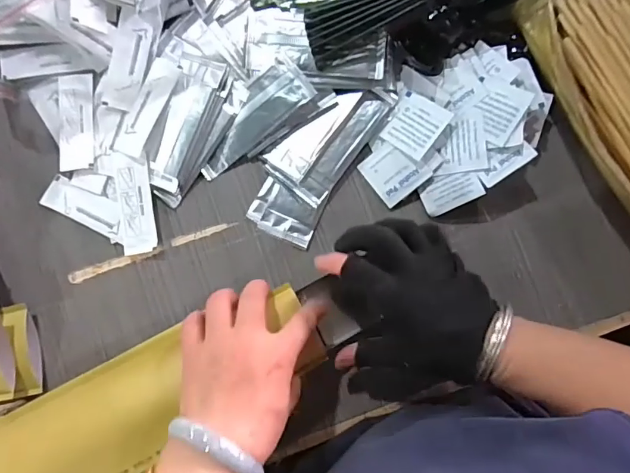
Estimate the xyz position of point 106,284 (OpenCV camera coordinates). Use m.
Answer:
(-0.186, 0.043, 0.409)

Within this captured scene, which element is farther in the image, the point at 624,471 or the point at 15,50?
the point at 15,50

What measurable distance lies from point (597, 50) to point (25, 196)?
0.510 metres

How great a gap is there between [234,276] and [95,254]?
125 mm

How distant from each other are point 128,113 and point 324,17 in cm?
19.6

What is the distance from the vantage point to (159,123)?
40.9 centimetres

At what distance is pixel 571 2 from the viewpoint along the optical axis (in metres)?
0.384

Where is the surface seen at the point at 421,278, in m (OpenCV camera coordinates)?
(0.077, 0.030, 0.330)

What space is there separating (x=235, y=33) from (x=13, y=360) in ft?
1.115

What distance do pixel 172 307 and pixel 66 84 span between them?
22.7 centimetres

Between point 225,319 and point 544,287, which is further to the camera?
point 544,287

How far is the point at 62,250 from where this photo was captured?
408mm

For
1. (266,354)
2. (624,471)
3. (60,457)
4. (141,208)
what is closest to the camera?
(624,471)

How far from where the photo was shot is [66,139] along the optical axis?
40.8 cm

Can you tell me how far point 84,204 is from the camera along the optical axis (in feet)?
1.341

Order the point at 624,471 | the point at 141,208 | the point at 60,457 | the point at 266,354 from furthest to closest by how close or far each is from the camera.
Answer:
the point at 141,208 > the point at 60,457 > the point at 266,354 > the point at 624,471

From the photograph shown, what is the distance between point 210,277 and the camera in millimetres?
409

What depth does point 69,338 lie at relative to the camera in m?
0.402

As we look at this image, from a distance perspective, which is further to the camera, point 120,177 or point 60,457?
point 120,177

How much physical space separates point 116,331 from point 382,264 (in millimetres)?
243

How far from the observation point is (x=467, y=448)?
0.830ft

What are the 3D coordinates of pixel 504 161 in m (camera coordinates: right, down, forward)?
(0.162, -0.064, 0.392)

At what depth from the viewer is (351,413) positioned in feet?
1.305
